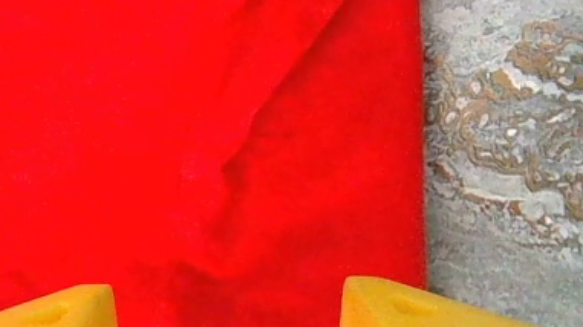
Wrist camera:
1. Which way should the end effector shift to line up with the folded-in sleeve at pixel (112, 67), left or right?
left
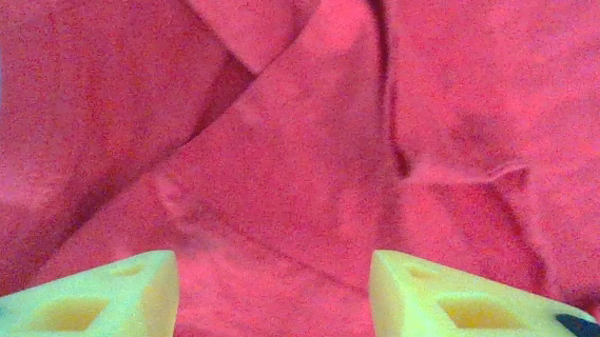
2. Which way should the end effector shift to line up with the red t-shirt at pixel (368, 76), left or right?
right
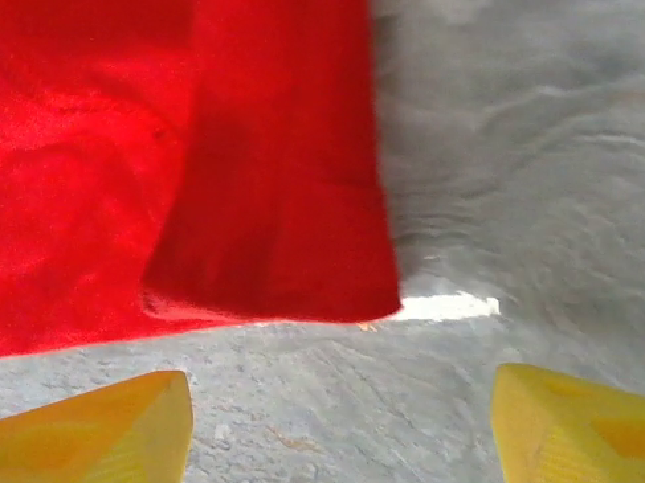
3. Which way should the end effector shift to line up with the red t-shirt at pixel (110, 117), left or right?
left
